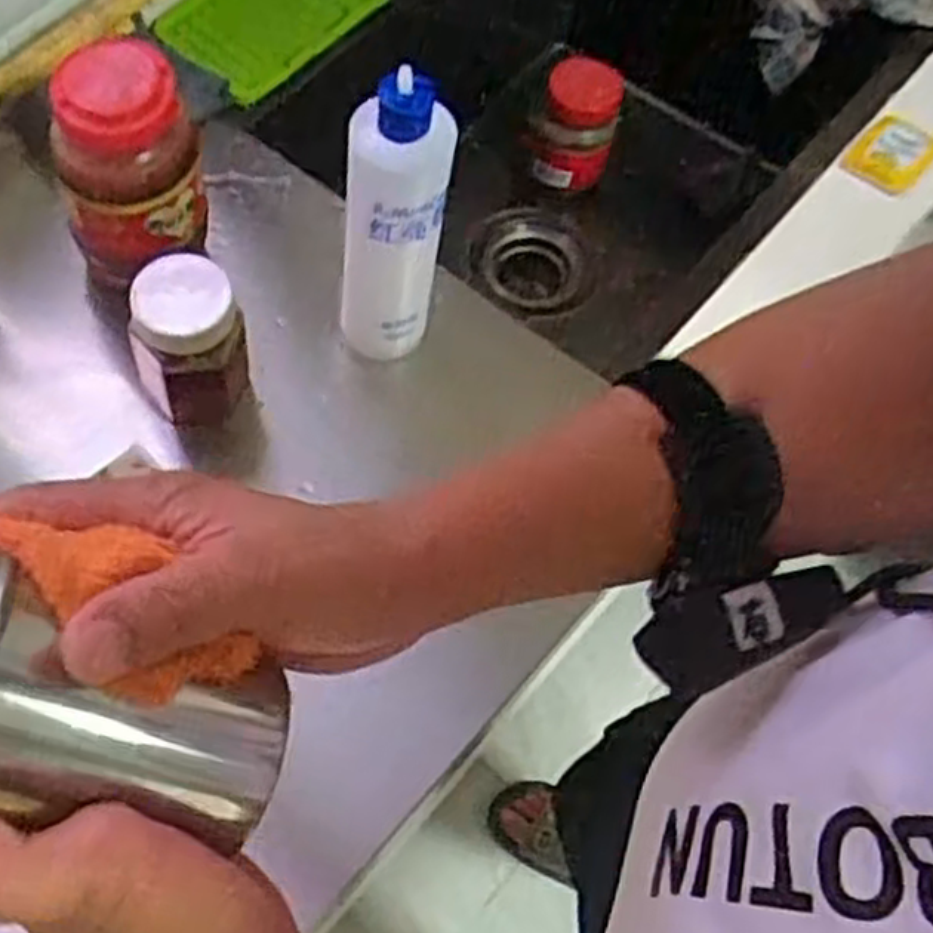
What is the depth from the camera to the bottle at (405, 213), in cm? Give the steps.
Opposite edges: (409, 65), (378, 364)
Real size across the line of sight ≈ 19.3 cm
Size in pixels = √((409 - 378)² + (364 - 65)²) = 301 px
Focal length ≈ 1070 px
Depth = focal length · real size / size in pixels = 1070 · 19.3 / 301 = 68.6 cm
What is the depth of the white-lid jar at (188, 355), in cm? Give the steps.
Opposite edges: (171, 253), (207, 434)
Real size across the line of sight ≈ 12.3 cm
Size in pixels = √((207 - 171)² + (434 - 253)²) = 185 px
Depth = focal length · real size / size in pixels = 1070 · 12.3 / 185 = 71.1 cm
